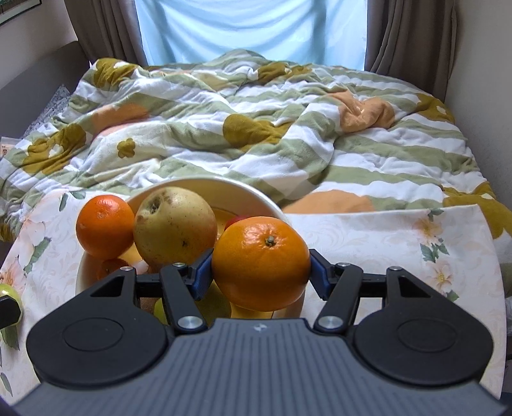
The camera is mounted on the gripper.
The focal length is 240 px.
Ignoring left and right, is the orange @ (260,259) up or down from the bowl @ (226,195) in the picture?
Down.

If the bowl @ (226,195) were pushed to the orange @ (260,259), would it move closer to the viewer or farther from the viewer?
Closer.

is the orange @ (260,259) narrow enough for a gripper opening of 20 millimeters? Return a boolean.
False

